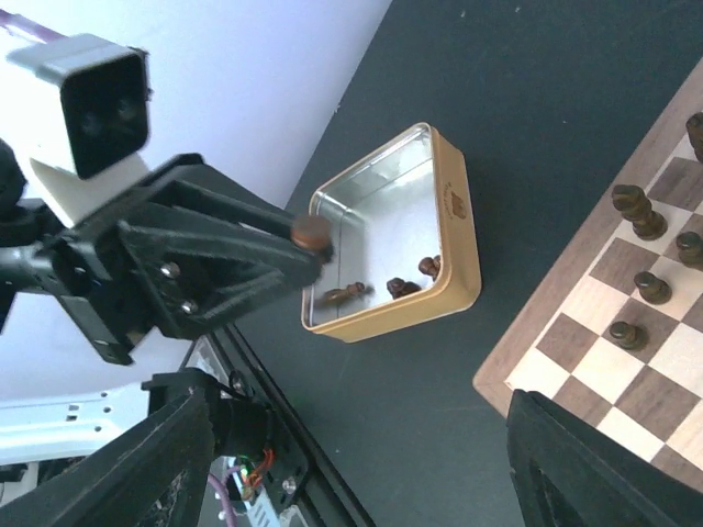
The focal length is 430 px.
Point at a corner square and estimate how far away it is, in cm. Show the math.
Pixel: (623, 258)
Endpoints: (612, 287), (634, 245)
Span in the image = √((634 − 612)² + (287 − 245)²) = 47 px
Physical span ≈ 3.0 cm
Distance from the camera = focal length × physical span / span in the image = 430 × 3.0 / 47 = 27.4 cm
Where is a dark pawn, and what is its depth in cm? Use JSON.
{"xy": [631, 202], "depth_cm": 23.8}
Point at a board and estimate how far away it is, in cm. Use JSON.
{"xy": [640, 397], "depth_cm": 24.3}
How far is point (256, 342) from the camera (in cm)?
62.2
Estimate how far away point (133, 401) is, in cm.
41.9
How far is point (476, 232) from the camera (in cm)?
40.0
